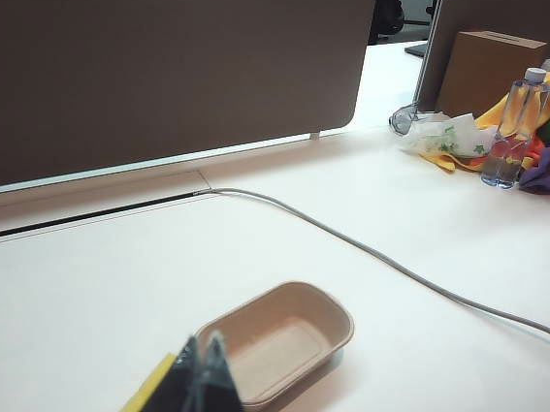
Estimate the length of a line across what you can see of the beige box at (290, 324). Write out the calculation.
Actual size ≈ 14.9 cm
Opposite edges: (229, 370), (329, 296)
Size in the image = √((329 − 229)² + (370 − 296)²) = 124 px
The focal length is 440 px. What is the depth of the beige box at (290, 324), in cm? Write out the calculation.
Depth = focal length × actual size / size in the image = 440 × 14.9 / 124 = 52.9 cm
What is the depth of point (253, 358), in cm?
52.6
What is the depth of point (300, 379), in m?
0.505
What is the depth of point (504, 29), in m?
1.106
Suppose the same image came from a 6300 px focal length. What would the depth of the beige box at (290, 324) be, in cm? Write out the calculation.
Depth = focal length × actual size / size in the image = 6300 × 14.9 / 124 = 757.0 cm
